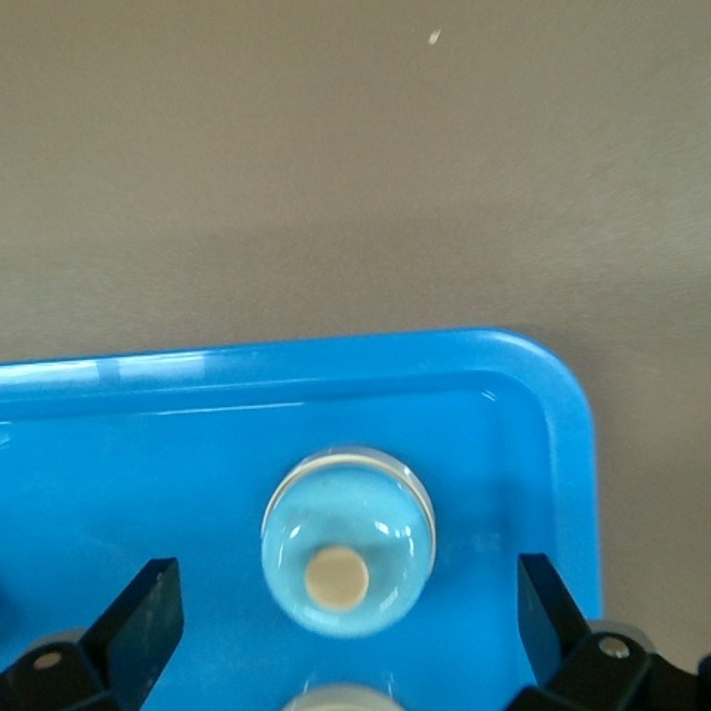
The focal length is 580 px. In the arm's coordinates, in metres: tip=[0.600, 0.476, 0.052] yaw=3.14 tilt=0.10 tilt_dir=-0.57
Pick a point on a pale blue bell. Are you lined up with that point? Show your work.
Pale blue bell: at (348, 539)
Spot straight below the gripper: (354, 551)
Offset right in the image ≈ -0.002 m
Offset up in the image ≈ 0.003 m
Image right, in the arm's axes = (cos(yaw), sin(yaw)) = (cos(3.14), sin(3.14)) = (-1.000, 0.002)
Image up, in the arm's axes = (-sin(yaw), cos(yaw)) = (-0.002, -1.000)
Move = offset right × image right + offset up × image up = -0.002 × (-1.000, 0.002) + 0.003 × (-0.002, -1.000) = (0.002, -0.003) m
Target = tip + move = (0.600, 0.476) + (0.002, -0.003) = (0.602, 0.473) m
Distance to move = √(0.002² + (-0.003)²) = 0.004 m
Lined up (within 0.02 m)? 0.004 < 0.02, so yes
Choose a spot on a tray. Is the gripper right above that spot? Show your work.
Tray: at (560, 428)
Spot straight below the gripper: (354, 551)
Offset right in the image ≈ 0.065 m
Offset up in the image ≈ 0.034 m
Image right, in the arm's axes = (cos(yaw), sin(yaw)) = (cos(3.14), sin(3.14)) = (-1.000, 0.002)
Image up, in the arm's axes = (-sin(yaw), cos(yaw)) = (-0.002, -1.000)
Move = offset right × image right + offset up × image up = 0.065 × (-1.000, 0.002) + 0.034 × (-0.002, -1.000) = (-0.065, -0.034) m
Target = tip + move = (0.600, 0.476) + (-0.065, -0.034) = (0.535, 0.442) m
Distance to move = √((-0.065)² + (-0.034)²) = 0.073 m
Lined up (within 0.02 m)? 0.073 ≥ 0.02, so no
